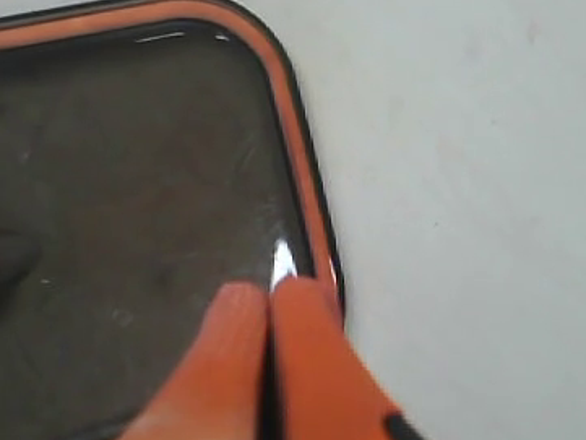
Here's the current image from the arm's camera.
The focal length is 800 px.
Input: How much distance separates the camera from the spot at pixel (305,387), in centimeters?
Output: about 8.9 centimeters
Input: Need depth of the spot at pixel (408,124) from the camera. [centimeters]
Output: about 30.0 centimeters
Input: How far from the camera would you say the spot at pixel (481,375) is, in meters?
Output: about 0.312 meters
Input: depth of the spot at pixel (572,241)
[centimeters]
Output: about 31.7 centimeters
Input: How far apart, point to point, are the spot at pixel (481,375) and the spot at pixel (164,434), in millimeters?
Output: about 250 millimeters
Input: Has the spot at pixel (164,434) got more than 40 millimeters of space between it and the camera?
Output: yes
